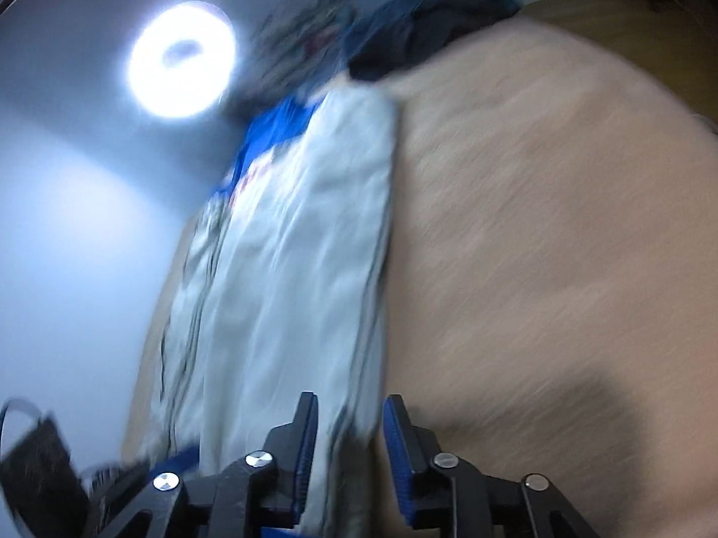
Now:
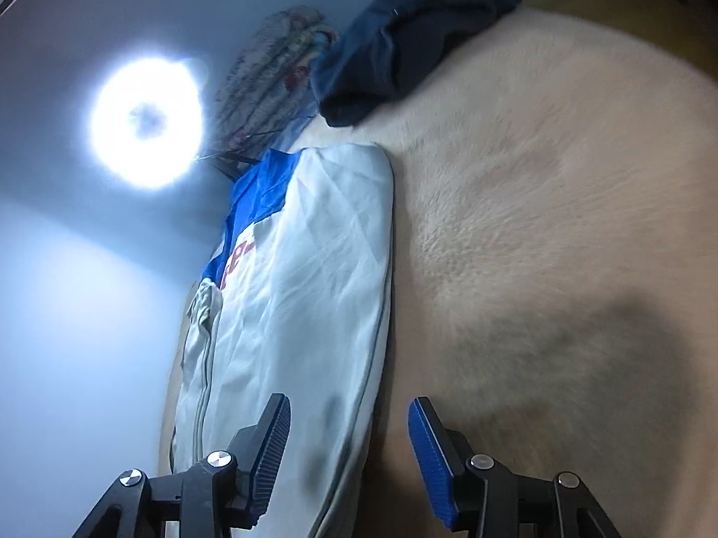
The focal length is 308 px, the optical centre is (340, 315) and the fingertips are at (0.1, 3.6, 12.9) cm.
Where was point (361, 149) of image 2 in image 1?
[375, 101]
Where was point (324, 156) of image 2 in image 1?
[344, 102]
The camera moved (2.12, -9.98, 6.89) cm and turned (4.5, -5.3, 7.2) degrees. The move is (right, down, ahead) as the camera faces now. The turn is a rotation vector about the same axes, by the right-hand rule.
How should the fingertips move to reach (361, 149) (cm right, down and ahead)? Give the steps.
Same point in image 1: (375, 101)
Lens distortion: too large to triangulate
Depth ≈ 23.2 cm
Right of the camera ≈ 1.7 cm
Down from the camera ≈ -14.0 cm
Offset = (right, down, depth) − fingertips = (1.7, -14.0, 23.2) − (0.1, 3.6, 12.9) = (1.6, -17.6, 10.3) cm
Would closing now pinch that exact spot? no
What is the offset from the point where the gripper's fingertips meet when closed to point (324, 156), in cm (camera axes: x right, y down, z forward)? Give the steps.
Same point in image 1: (344, 102)
Lens distortion: too large to triangulate
Depth ≈ 26.8 cm
Right of the camera ≈ -1.5 cm
Down from the camera ≈ -15.3 cm
Offset = (right, down, depth) − fingertips = (-1.5, -15.3, 26.8) − (0.1, 3.6, 12.9) = (-1.6, -18.9, 13.9) cm
Would closing now pinch that exact spot? no
